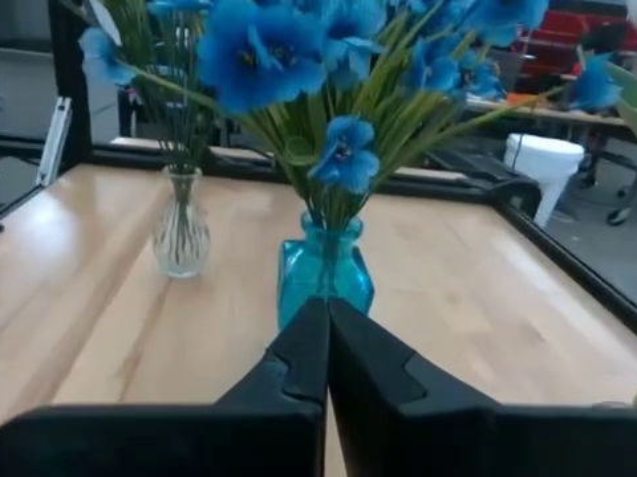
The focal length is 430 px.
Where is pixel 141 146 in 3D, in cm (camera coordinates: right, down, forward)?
(-32.1, -16.7, 74.9)

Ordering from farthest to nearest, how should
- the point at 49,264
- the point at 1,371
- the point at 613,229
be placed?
the point at 613,229 > the point at 49,264 > the point at 1,371

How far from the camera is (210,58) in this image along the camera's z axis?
0.144m

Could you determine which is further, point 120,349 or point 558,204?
point 558,204

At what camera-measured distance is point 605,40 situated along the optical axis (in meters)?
4.127

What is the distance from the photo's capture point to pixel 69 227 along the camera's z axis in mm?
500

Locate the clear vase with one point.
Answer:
[181, 239]

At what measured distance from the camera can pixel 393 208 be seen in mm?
710

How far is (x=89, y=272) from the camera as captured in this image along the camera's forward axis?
1.389ft

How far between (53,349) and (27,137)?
56.5 centimetres

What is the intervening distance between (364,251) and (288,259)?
25.2cm

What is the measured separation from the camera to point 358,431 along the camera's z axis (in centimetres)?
7.4

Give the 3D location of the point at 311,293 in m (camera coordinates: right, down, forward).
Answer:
(-0.006, 0.038, 0.298)

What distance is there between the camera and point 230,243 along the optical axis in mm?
524

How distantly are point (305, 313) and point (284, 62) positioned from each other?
0.100m

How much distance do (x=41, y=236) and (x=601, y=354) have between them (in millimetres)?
608

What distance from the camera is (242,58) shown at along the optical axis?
147 millimetres

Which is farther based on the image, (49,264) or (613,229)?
(613,229)
